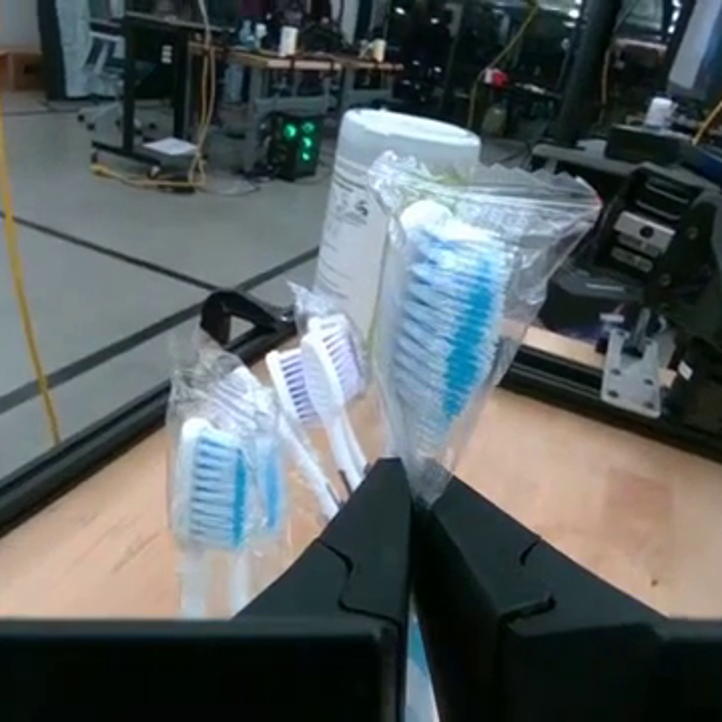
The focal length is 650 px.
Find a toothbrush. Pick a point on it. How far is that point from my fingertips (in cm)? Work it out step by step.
Where the fingertips would meet: pixel (400, 480), depth: about 11.0 cm
Toothbrush: pixel (211, 472), depth: about 14.3 cm
Ahead = object depth - fingertip depth = 14.3 - 11.0 = 3.3 cm
Right of the fingertips: about -3.8 cm
Down from the fingertips: about 0.4 cm
Total distance = sqrt(ahead^2 + right^2 + down^2) = sqrt(3.3^2 + (-3.8)^2 + 0.4^2) = 5.0 cm
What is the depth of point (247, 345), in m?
0.551
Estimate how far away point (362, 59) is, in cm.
491.2
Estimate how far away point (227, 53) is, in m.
4.260
